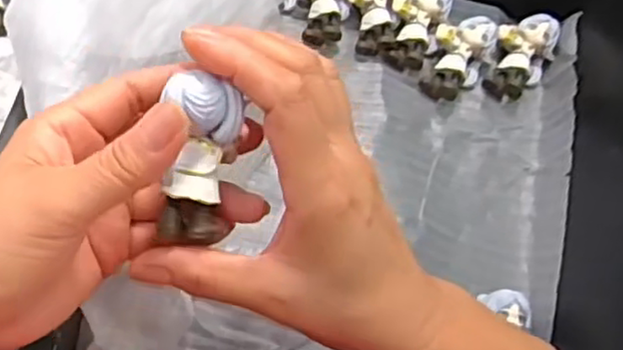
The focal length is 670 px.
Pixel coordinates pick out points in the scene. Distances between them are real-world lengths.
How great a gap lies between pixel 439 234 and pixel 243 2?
7.46 inches

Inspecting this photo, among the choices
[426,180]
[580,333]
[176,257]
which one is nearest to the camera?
[176,257]

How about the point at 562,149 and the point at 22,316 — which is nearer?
the point at 22,316

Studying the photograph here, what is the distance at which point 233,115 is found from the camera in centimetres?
24.8

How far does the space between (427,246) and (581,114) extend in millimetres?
126

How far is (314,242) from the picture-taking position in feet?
0.82

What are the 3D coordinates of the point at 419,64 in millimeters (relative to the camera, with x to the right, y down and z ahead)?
(68, -72, 492)

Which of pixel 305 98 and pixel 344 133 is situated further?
pixel 344 133

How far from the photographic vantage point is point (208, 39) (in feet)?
0.78

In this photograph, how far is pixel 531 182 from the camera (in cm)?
48.6

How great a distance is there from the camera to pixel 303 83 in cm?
24.5

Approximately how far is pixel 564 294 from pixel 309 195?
0.803 feet

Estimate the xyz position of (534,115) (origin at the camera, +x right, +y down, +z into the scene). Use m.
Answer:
(0.145, -0.037, 0.510)

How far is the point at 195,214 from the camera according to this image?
252 mm

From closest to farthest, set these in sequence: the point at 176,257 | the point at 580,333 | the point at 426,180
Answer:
the point at 176,257 → the point at 580,333 → the point at 426,180

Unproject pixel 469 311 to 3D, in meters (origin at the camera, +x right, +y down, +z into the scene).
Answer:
(0.063, 0.057, 0.290)

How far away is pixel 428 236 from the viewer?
44.7 cm

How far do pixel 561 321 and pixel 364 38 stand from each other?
0.22m

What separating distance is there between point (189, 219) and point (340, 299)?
0.214 ft

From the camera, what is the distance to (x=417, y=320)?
10.92 inches

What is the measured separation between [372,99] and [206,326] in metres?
0.20

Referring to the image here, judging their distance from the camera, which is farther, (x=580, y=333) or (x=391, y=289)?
(x=580, y=333)

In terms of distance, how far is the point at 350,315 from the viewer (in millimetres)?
262
